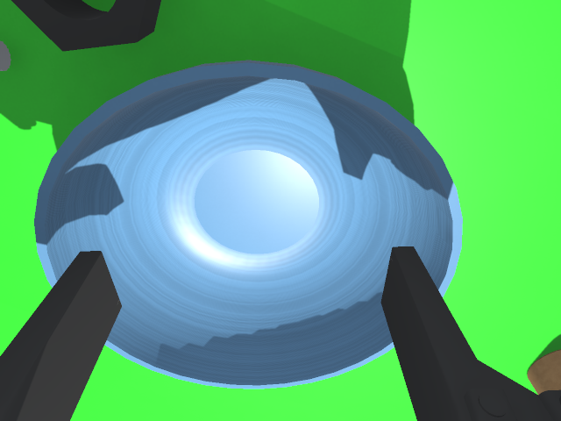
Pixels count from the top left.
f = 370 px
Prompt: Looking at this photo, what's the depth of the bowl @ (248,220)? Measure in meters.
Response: About 0.164 meters from the camera.

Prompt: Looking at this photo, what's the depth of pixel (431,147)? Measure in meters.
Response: About 0.100 meters from the camera.

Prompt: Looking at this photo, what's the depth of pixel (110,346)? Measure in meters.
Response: About 0.144 meters from the camera.

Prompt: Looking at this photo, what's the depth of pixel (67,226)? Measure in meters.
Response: About 0.124 meters from the camera.

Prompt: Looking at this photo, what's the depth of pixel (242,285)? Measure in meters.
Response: About 0.180 meters from the camera.

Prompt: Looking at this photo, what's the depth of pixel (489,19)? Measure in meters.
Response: About 0.125 meters from the camera.

